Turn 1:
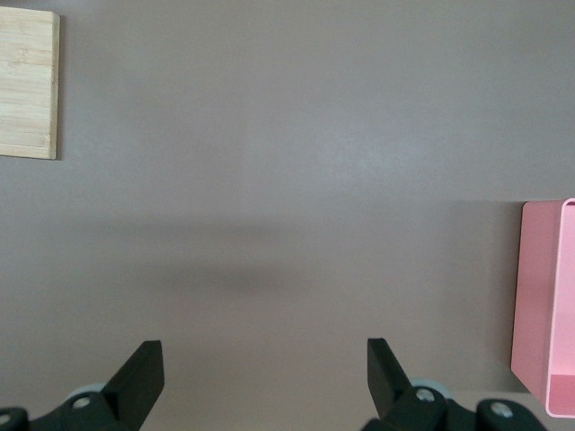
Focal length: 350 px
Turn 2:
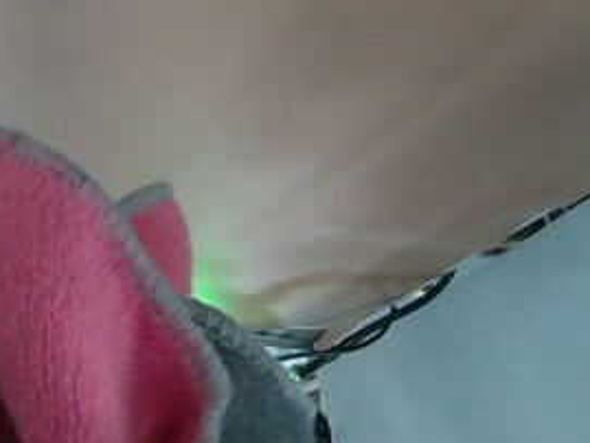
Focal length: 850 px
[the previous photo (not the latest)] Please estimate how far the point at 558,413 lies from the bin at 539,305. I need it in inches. 6.2 inches
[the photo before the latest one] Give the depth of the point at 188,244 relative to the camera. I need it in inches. 23.7 inches
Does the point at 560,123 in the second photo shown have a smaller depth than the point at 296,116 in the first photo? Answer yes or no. No
